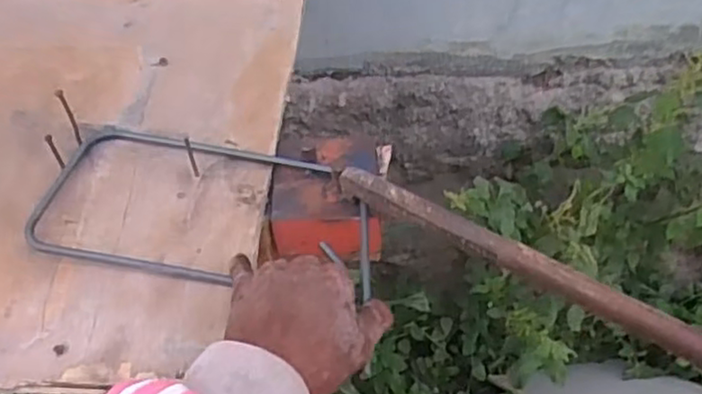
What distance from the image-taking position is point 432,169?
1.738 meters

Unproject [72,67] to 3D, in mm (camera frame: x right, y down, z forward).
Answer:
(-281, -131, 701)

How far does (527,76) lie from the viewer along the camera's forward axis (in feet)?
5.607

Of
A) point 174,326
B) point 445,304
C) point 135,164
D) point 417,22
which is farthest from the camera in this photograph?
point 445,304

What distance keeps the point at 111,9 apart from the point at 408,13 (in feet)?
3.036

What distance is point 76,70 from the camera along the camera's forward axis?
2.287 ft

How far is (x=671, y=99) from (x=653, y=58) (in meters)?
0.266

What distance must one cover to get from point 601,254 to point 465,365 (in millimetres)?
540

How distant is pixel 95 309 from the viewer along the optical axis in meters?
0.506

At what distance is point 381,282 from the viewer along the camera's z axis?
1.924 metres

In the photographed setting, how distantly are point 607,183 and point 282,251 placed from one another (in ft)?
3.613

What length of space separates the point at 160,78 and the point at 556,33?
1160 millimetres

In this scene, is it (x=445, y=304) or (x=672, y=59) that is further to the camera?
(x=445, y=304)

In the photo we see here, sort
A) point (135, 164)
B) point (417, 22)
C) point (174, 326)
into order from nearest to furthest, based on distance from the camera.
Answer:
1. point (174, 326)
2. point (135, 164)
3. point (417, 22)

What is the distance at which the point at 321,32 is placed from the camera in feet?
5.208

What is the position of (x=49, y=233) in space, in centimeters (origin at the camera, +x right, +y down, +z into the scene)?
(-23.8, 2.9, 54.9)

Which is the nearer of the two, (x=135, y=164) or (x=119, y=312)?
(x=119, y=312)

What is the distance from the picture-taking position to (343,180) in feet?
1.830

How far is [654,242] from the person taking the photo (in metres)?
1.717

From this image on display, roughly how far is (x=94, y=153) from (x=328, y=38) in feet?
3.439

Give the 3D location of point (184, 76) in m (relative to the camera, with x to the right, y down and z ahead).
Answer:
(-0.166, -0.119, 0.690)

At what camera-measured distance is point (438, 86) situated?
164.8 centimetres

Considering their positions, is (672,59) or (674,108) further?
(672,59)
